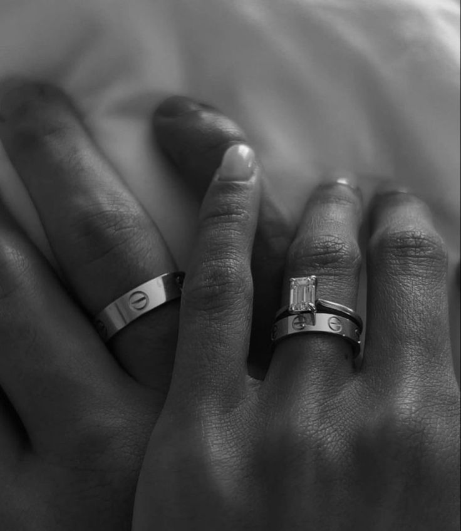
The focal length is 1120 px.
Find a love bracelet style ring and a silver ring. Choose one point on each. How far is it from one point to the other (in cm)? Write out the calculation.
Love bracelet style ring: at (315, 315), depth ≈ 23.9 cm
Silver ring: at (138, 303), depth ≈ 24.8 cm
Difference across the image ≈ 3.9 cm
Depth difference = 24.8 - 23.9 = 0.9 cm
Distance = √(difference across the image² + depth difference²) = √(3.9² + 0.9²) = 4.0 cm
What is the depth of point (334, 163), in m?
0.270
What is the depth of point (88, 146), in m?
0.256
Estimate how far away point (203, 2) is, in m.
0.256
